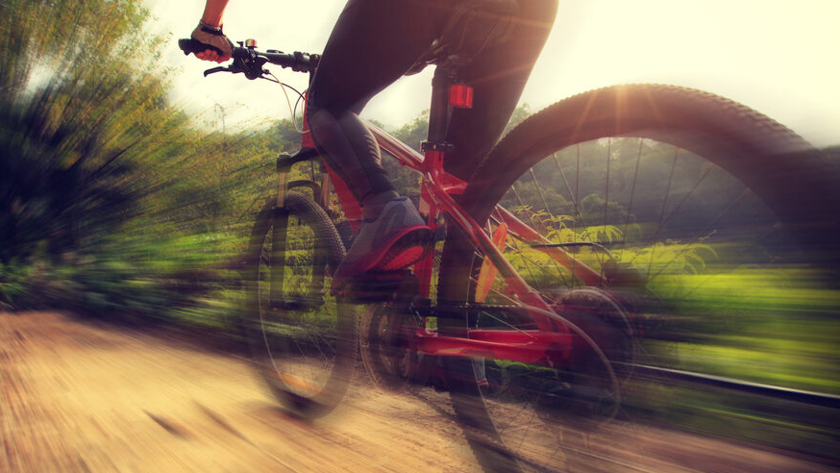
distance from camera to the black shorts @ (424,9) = 130.9 cm.
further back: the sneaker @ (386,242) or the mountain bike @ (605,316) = The sneaker.
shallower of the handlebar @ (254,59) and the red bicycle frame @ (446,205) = The red bicycle frame.
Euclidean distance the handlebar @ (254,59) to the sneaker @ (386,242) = 87.1 cm.
